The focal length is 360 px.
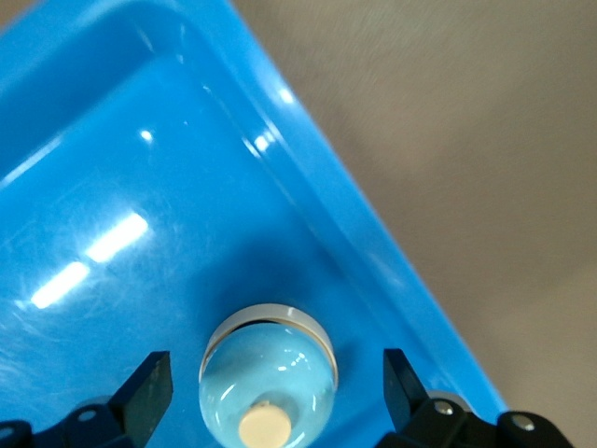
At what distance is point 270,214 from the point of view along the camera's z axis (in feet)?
0.536

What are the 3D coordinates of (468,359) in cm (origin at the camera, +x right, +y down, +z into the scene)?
(7.0, 5.6, 15.0)

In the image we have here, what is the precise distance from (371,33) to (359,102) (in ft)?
0.095

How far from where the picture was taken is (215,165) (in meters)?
0.158

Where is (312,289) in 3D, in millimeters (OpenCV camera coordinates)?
(5, 30, 171)

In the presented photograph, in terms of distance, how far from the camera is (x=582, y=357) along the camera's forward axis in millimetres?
189

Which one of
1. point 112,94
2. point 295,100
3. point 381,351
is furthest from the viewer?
point 381,351

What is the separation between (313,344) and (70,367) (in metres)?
0.121

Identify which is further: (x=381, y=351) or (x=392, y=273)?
(x=381, y=351)

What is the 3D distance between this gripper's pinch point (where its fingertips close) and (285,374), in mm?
22

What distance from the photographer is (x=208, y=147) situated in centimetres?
15.7

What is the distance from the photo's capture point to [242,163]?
0.521 ft

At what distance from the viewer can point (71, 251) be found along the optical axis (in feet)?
0.537

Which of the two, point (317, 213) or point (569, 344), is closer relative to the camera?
point (317, 213)

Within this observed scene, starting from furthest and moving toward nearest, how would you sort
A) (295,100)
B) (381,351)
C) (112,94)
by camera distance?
(381,351)
(112,94)
(295,100)

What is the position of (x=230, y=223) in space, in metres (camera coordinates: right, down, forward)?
(-0.031, -0.001, 0.163)

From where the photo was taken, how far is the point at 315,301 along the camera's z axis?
172 mm

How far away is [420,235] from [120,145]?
14.2cm

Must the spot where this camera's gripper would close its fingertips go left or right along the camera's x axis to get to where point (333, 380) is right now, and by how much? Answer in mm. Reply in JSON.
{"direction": "right", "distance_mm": 25}

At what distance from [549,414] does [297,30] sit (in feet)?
0.771

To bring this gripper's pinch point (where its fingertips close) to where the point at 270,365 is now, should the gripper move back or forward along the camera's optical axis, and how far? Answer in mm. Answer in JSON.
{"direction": "back", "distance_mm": 22}

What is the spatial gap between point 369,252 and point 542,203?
0.320 feet

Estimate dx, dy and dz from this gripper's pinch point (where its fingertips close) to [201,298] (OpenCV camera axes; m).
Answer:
(-0.036, -0.025, 0.006)

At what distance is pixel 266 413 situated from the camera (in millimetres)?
140

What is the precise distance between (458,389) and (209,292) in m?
0.118

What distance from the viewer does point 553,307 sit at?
18.3cm

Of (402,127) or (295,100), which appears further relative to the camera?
(402,127)
